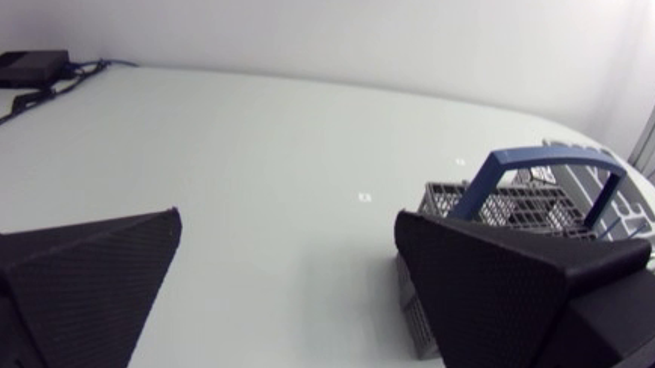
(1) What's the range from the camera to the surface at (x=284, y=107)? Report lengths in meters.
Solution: Looks like 0.653m.
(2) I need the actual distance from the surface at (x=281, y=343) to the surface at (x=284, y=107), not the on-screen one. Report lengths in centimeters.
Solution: About 46.1cm, straight-line.
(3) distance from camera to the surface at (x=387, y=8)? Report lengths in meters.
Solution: Close to 0.675m.
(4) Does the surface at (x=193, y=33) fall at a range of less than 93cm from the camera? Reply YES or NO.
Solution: YES
